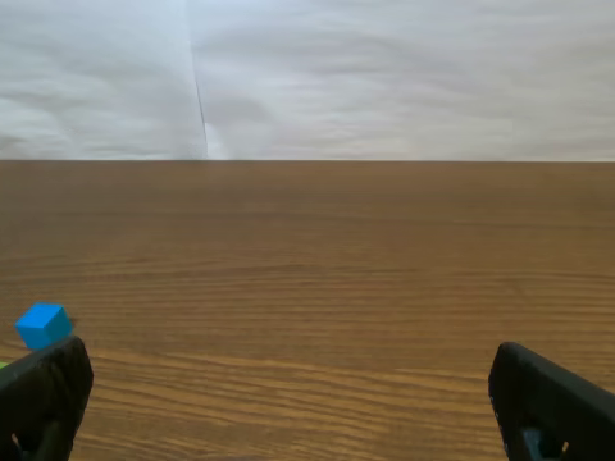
### Give me the direct distance from the point at [132, 359] to the point at [597, 380]. Use cm. Digits only.
34.0

### Give me the difference in range between the point at [399, 128] and the point at [132, 359], the first being farther. Use cm. Digits only.
27.8

### Range to the point at [513, 153] (cm)? Digits only.
60.4

### In terms of depth, which comes first from the camera: the point at [249, 260] or the point at [597, 380]?
point at [597, 380]

### Distance of the point at [254, 96] from the lens (cm)? Digits only.
59.7

### How far away from the viewer does the point at [108, 409] sit (cm)? Digits only.
28.3

### What's the 3D distance the point at [249, 260] to the point at [399, 128] (cm)? Digits only.
30.9

